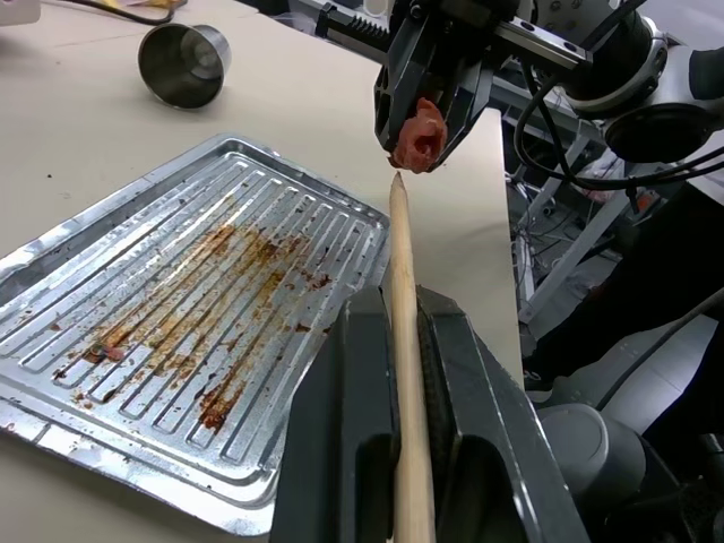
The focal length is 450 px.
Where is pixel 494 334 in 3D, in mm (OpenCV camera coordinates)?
(83, 38, 282)

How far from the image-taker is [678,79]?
0.289 meters

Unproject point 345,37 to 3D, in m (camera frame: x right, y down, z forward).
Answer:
(-0.007, -0.102, 0.192)

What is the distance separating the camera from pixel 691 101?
28.7 centimetres

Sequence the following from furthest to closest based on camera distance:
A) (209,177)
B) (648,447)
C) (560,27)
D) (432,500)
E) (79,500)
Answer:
(648,447)
(209,177)
(560,27)
(79,500)
(432,500)

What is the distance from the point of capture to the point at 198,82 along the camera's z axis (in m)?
0.376

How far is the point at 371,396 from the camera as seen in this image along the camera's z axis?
62 millimetres

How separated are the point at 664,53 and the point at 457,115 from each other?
0.662 feet

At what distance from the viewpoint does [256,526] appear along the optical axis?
0.148m

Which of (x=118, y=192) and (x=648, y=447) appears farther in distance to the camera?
(x=648, y=447)

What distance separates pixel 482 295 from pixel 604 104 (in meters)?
0.153

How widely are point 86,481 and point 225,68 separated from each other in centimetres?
32.6

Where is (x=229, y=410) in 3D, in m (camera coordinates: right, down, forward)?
(-0.054, 0.055, 0.181)

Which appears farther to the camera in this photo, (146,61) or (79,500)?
(146,61)

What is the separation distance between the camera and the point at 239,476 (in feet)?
0.531

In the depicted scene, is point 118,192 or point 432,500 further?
point 118,192

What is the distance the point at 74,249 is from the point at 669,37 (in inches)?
15.18

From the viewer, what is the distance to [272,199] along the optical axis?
305 millimetres

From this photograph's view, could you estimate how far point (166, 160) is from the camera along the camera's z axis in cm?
30.5

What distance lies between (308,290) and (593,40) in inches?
8.28

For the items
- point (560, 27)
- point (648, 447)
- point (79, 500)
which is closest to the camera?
point (79, 500)

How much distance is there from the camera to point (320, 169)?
1.207 ft

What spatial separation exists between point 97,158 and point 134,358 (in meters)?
0.162
